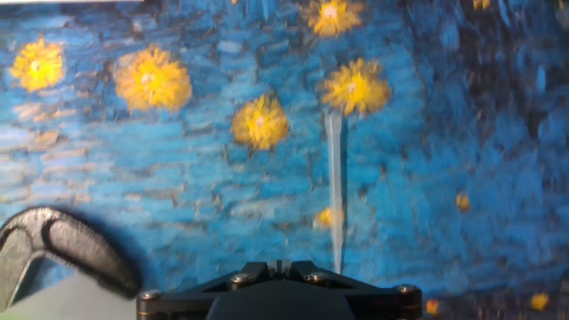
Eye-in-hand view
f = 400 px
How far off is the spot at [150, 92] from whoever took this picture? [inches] 14.5
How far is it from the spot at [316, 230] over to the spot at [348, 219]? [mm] 31
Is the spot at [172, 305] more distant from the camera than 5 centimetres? yep
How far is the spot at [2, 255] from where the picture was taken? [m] 0.357
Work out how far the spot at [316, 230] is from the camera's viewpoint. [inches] 14.8
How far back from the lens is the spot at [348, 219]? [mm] 375
